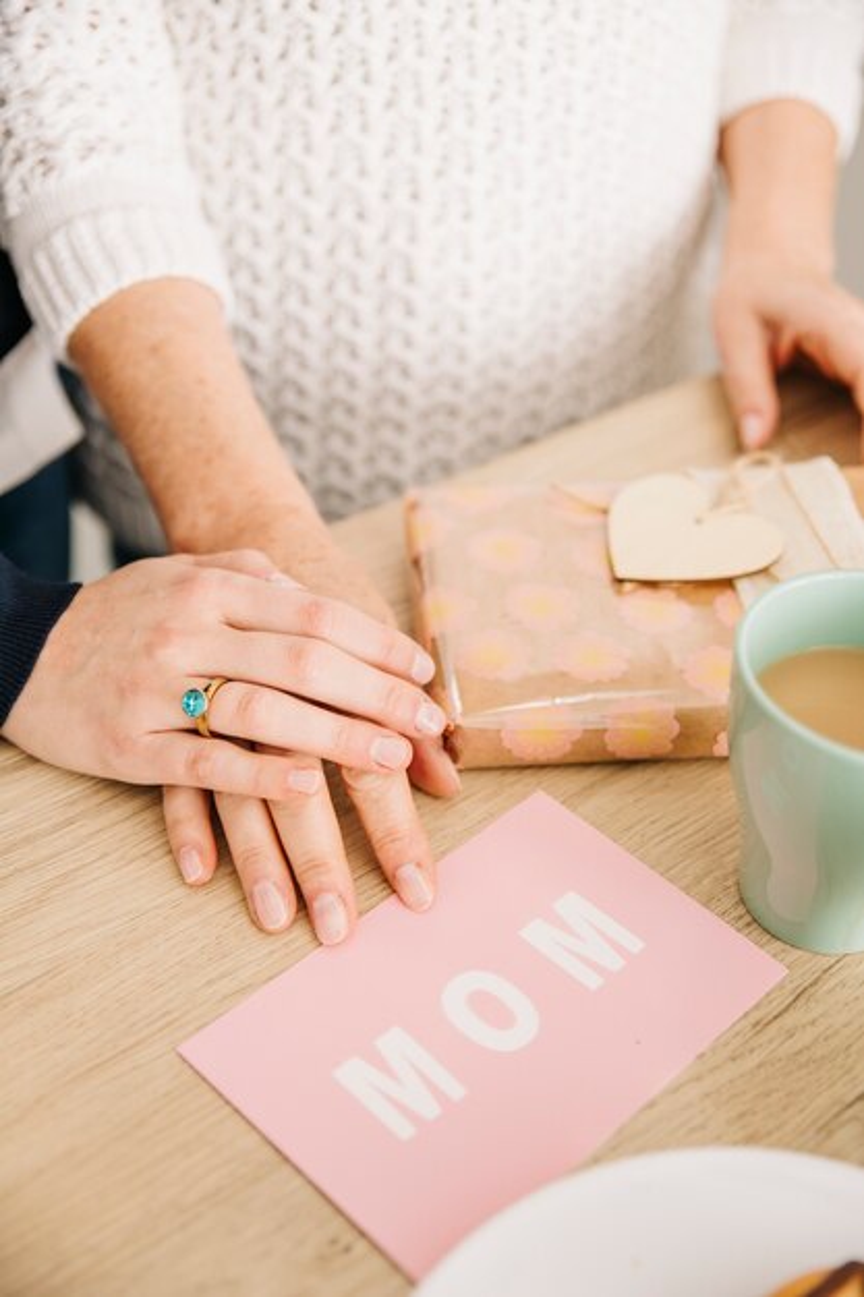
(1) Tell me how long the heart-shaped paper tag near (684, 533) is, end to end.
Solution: 61 millimetres.
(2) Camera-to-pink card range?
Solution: 536 millimetres.
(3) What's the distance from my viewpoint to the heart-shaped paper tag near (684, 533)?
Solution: 646 millimetres.
